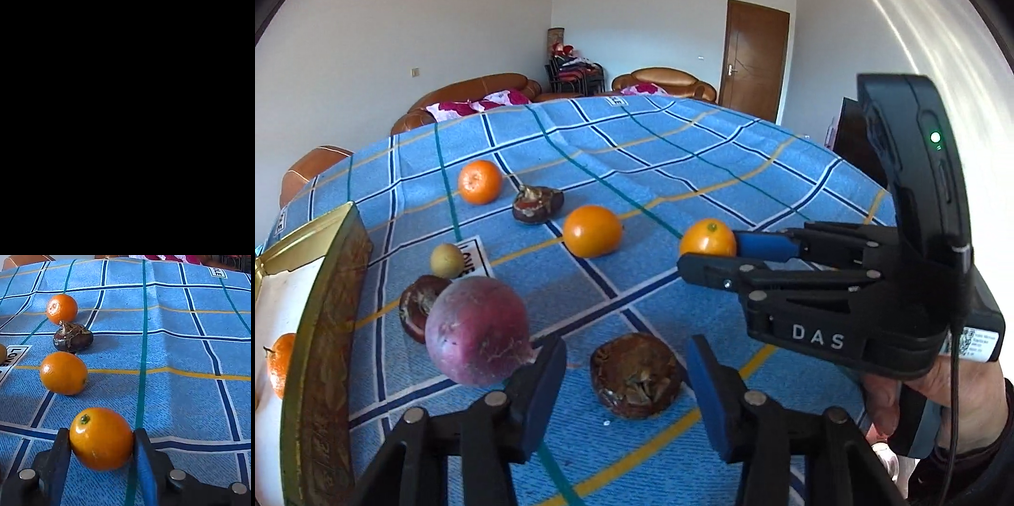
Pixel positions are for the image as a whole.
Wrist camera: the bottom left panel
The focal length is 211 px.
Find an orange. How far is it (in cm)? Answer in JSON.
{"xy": [101, 439], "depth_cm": 9.8}
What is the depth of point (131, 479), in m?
0.117
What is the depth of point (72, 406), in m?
0.168
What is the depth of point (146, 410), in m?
0.157
